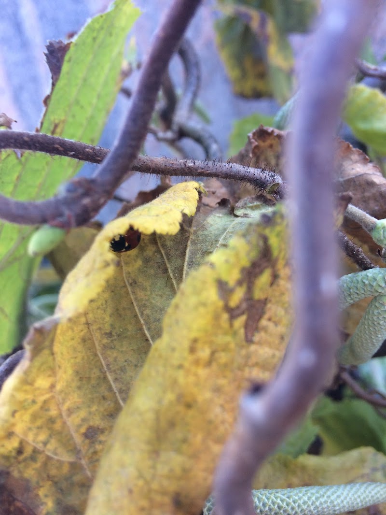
Q1. Tell me the distance between the yellow leaf at pixel (109, 260) and the red ladybug shell at pixel (125, 241). Answer in centimetres.
A1. In the real scene, the yellow leaf at pixel (109, 260) and the red ladybug shell at pixel (125, 241) are separated by 1.6 cm, point to point.

Q2. How much distance separates the camera from the yellow leaf at pixel (109, 260) (centimetres)?
A2. The yellow leaf at pixel (109, 260) has a depth from the camera of 7.5 cm.

Q3. Estimate the distance between the camera and the red ladybug shell. Answer in centimetres.
A3. Looking through the camera, the red ladybug shell is about 9.0 cm away.

Q4. distance from the spot at (334, 27) to the brown dried leaf at pixel (263, 149) (centimetres)?
A4. Straight-line distance, the spot at (334, 27) to the brown dried leaf at pixel (263, 149): 6.2 cm.

Q5. How far is the brown dried leaf at pixel (263, 149) from where the picture was taken (centimetres)?
A5. The picture puts the brown dried leaf at pixel (263, 149) at a depth of 11.6 cm.

